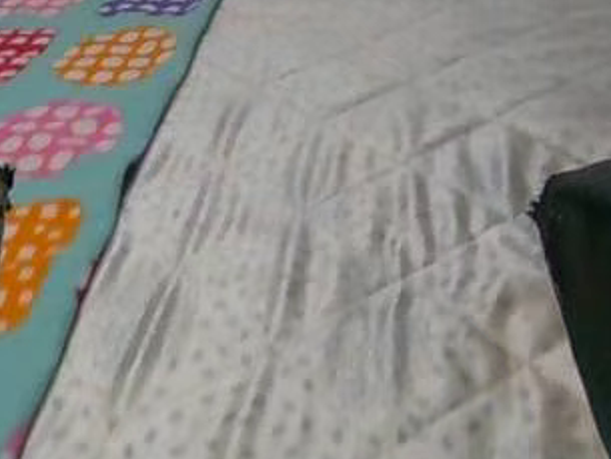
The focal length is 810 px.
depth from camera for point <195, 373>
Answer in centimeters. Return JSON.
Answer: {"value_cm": 46.8}
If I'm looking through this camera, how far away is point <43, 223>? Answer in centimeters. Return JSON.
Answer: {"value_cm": 58.7}
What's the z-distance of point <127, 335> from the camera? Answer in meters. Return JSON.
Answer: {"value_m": 0.493}
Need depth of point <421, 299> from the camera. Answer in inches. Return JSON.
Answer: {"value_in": 20.0}
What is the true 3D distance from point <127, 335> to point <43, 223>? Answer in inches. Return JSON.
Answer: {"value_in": 5.7}
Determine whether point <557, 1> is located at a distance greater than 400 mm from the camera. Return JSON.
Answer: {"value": true}
